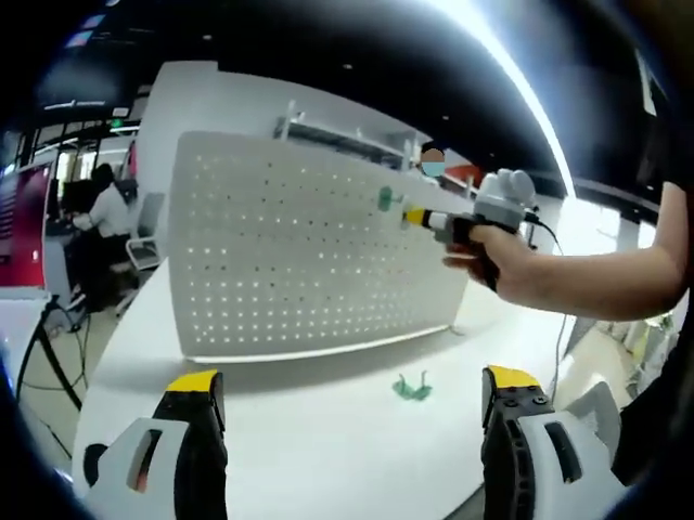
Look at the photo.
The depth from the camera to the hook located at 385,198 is 396 millimetres.
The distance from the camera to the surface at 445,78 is 1865 millimetres.
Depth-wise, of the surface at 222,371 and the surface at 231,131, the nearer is the surface at 222,371.
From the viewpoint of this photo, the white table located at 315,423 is 274 millimetres away.
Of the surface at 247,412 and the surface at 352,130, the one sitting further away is the surface at 352,130.
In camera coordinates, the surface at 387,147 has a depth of 2542 millimetres.
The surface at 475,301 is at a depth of 926 millimetres.
